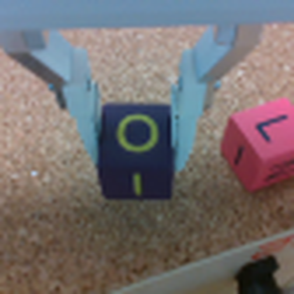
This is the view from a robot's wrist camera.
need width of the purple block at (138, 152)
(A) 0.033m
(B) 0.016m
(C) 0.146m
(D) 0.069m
A
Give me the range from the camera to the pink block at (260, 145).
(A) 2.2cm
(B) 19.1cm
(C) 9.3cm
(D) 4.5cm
B
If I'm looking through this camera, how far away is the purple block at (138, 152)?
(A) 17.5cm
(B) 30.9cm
A
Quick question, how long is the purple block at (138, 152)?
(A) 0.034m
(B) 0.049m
B
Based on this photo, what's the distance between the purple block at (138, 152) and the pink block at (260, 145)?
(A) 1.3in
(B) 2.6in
B
